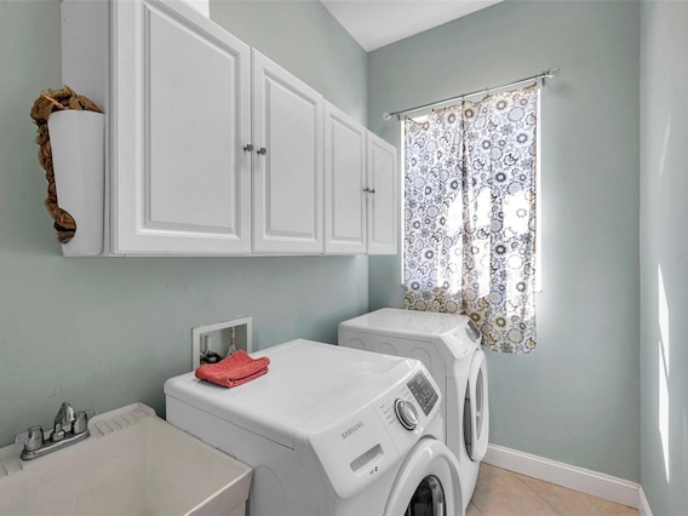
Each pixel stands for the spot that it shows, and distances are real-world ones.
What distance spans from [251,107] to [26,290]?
904 mm

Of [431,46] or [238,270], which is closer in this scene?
[238,270]

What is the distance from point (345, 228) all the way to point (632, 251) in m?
1.66

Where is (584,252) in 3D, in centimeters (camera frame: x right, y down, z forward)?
(147, -3, 206)

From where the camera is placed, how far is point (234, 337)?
1.57 metres

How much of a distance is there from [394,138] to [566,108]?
115 centimetres

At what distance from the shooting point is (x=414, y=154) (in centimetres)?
257

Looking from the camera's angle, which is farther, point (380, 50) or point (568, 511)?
point (380, 50)

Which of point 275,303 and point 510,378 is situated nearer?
point 275,303

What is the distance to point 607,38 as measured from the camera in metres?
1.99

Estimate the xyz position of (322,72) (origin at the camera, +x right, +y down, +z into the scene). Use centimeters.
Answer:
(-15, -129, 227)

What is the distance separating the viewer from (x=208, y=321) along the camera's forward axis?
4.70ft

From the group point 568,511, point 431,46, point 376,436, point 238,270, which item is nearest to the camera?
point 376,436

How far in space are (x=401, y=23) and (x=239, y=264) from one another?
87.2 inches

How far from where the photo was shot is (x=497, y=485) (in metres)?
2.10

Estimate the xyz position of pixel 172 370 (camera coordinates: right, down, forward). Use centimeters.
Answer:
(-68, 44, 128)

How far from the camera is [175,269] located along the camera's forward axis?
1.30m

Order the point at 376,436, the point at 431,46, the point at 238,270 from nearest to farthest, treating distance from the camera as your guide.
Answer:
the point at 376,436 → the point at 238,270 → the point at 431,46

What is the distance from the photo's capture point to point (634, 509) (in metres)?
1.93

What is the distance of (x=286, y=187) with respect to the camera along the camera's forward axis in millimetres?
1355

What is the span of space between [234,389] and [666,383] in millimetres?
1781

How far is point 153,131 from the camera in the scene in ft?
2.88

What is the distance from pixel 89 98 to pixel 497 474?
2.86 meters
